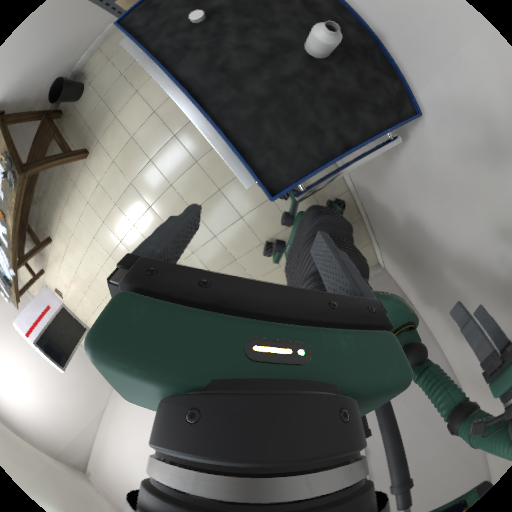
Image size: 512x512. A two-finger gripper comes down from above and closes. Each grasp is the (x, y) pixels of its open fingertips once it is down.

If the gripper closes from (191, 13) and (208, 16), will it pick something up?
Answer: Yes

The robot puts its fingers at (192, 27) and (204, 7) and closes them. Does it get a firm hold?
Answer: Yes

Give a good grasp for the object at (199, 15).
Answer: [[186, 22], [210, 12]]

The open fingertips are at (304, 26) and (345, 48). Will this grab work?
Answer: Yes

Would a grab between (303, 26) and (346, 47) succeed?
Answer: Yes

